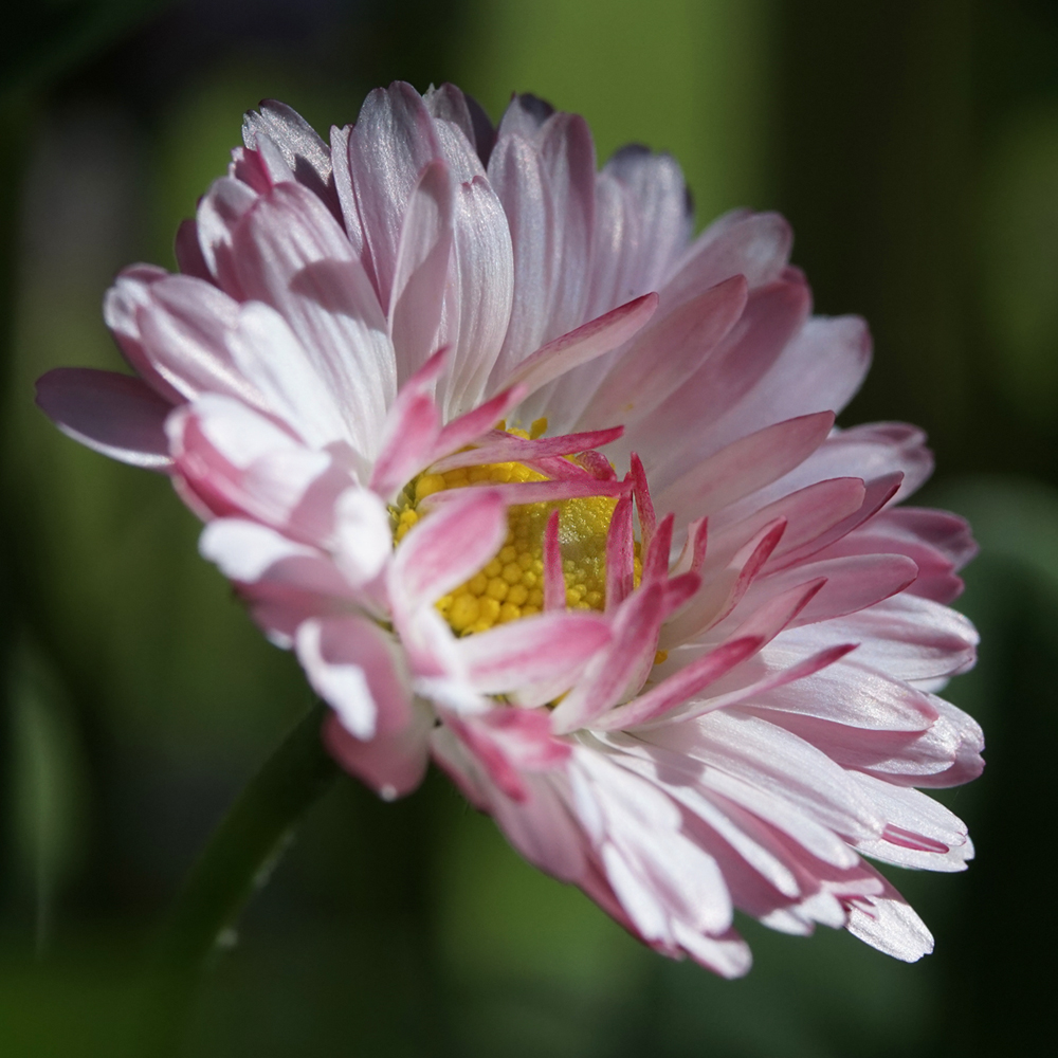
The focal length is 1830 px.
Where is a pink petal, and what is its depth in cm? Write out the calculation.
Location: (320, 303)
Endpoints: (267, 199), (377, 442)
Size in pixels = sqrt((377 - 267)**2 + (442 - 199)**2) = 267 px
True size ~ 1.1 cm
Distance from the camera = focal length * true size / size in pixels = 1830 * 1.1 / 267 = 7.5 cm
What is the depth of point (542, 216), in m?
0.081
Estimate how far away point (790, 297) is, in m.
0.085
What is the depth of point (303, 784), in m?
0.071
